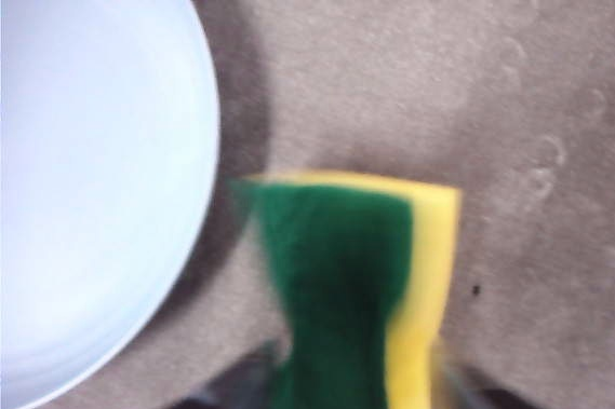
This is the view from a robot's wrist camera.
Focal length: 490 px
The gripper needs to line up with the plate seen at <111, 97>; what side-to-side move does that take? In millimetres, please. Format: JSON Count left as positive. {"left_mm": 91}
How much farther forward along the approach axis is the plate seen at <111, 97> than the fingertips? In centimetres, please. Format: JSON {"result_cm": 7.9}
